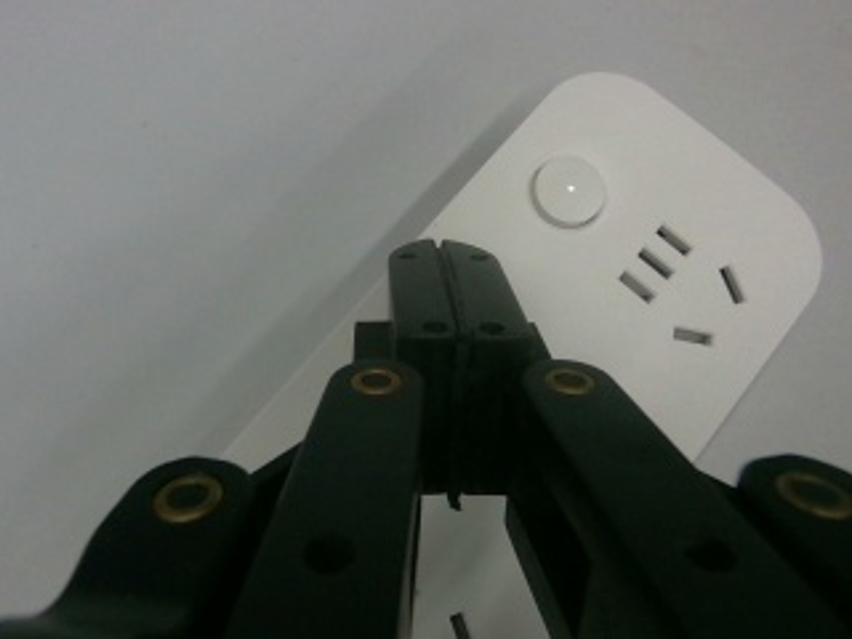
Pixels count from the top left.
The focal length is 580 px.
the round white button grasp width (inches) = 0.6
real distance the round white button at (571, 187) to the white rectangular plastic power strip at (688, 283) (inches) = 1.2
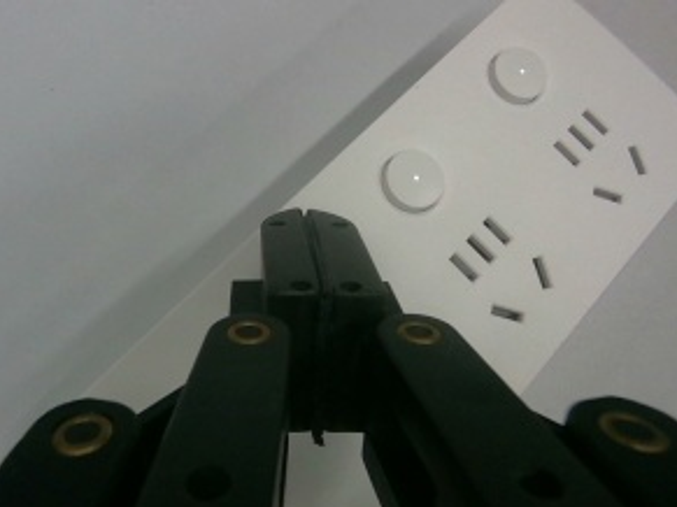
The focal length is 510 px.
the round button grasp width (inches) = 0.6
